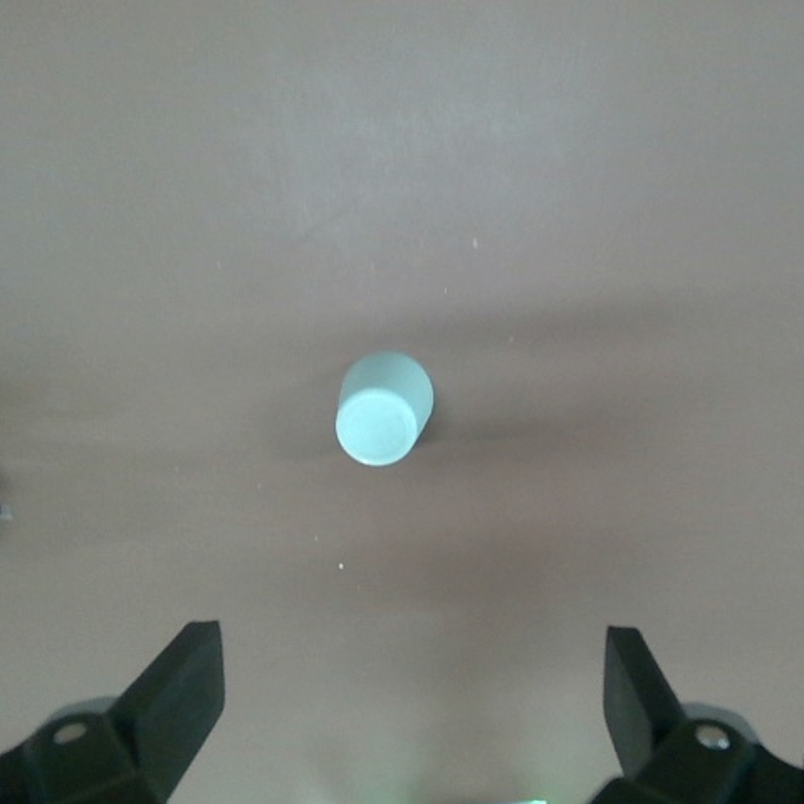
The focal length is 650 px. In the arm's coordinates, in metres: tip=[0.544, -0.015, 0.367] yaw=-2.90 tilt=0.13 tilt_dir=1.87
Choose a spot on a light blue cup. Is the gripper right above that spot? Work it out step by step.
Light blue cup: pixel (385, 398)
Going straight down, the gripper lands at: (440, 366)
Offset right in the picture ≈ -0.037 m
Offset up in the picture ≈ -0.006 m
Picture right, in the arm's axes = (cos(yaw), sin(yaw)) = (cos(-2.90), sin(-2.90)) = (-0.971, -0.239)
Picture up, in the arm's axes = (-sin(yaw), cos(yaw)) = (0.239, -0.971)
Move = offset right · picture right + offset up · picture up = -0.037 · (-0.971, -0.239) + (-0.006) · (0.239, -0.971) = (0.034, 0.015) m
Goal = tip + move = (0.544, -0.015) + (0.034, 0.015) = (0.578, 0.000) m
Distance to move = √(0.034² + 0.015²) = 0.037 m
Lined up (within 0.02 m)? 0.037 ≥ 0.02, so no
